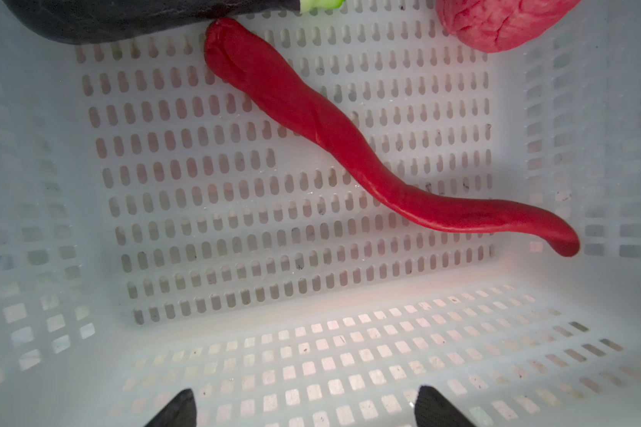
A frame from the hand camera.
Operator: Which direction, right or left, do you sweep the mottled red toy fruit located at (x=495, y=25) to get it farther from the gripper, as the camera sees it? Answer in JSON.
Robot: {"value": "right"}
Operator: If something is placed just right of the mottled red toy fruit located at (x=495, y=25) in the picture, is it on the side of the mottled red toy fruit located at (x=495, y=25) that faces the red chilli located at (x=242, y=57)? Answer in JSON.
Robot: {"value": "no"}
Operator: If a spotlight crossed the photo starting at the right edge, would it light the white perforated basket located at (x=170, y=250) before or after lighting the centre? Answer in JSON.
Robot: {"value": "after"}
